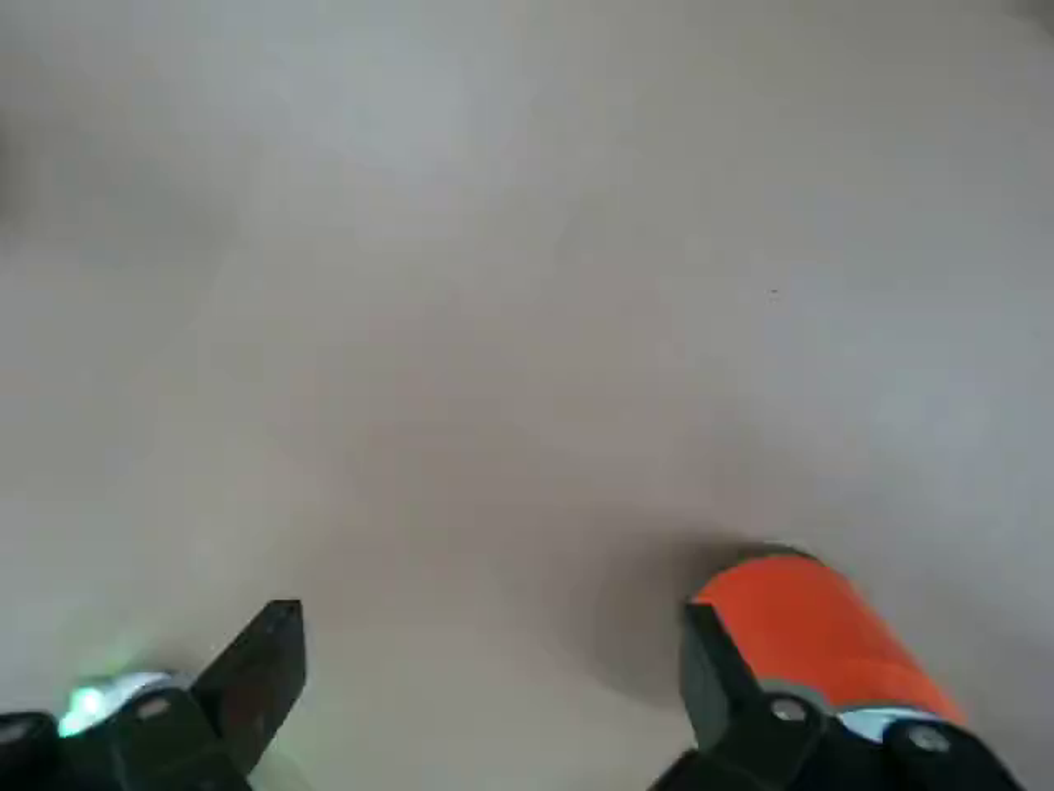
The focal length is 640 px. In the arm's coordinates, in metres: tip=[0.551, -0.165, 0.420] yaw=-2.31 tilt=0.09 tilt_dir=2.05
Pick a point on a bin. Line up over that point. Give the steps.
Bin: pixel (812, 638)
Going straight down, the gripper lands at: (543, 360)
Gap right in the image ≈ 0.203 m
Gap up in the image ≈ -0.188 m
Image right, in the arm's axes = (cos(yaw), sin(yaw)) = (cos(-2.31), sin(-2.31)) = (-0.674, -0.739)
Image up, in the arm's axes = (-sin(yaw), cos(yaw)) = (0.739, -0.674)
Move = gap right × image right + gap up × image up = 0.203 × (-0.674, -0.739) + (-0.188) × (0.739, -0.674) = (-0.276, -0.023) m
Goal = tip + move = (0.551, -0.165) + (-0.276, -0.023) = (0.275, -0.188) m
Distance to move = √((-0.276)² + (-0.023)²) = 0.277 m
Already lined up (within 0.02 m)? 0.277 ≥ 0.02, so no
